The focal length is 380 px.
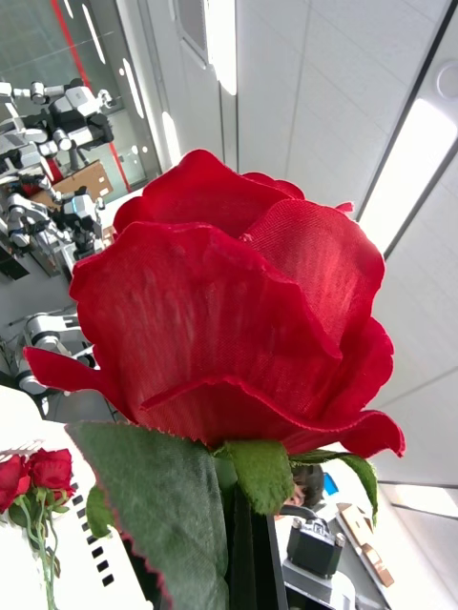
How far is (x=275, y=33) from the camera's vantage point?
2.674m

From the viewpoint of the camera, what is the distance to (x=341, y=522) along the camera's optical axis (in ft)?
16.855

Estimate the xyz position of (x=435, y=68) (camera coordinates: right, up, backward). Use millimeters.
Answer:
(1003, 1144, -1780)

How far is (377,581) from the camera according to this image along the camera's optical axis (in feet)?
15.828

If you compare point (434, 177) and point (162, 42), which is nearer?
point (434, 177)

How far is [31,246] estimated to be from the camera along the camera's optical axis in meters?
4.080

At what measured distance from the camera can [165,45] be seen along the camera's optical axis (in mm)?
4551

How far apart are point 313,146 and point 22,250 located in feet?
9.825

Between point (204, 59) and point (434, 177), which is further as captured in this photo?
point (204, 59)

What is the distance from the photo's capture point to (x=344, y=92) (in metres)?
2.382

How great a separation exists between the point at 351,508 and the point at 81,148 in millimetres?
5445

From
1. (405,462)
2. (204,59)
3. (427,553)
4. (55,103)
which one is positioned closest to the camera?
(55,103)

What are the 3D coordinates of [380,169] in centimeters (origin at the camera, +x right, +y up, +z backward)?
(99.7, 88.7, -241.9)

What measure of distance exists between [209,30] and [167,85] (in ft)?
6.602

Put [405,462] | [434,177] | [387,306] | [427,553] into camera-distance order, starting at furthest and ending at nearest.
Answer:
[427,553], [405,462], [387,306], [434,177]

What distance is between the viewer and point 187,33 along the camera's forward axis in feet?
12.498

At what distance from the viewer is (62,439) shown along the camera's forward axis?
733 millimetres

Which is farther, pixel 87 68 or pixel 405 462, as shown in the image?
pixel 87 68

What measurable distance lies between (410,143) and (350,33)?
71.4 cm

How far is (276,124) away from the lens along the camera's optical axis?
129.14 inches

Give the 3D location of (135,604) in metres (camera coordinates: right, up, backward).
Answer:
(-0.159, -0.526, -0.647)

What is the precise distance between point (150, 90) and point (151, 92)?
58mm

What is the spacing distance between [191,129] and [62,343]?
4046 millimetres
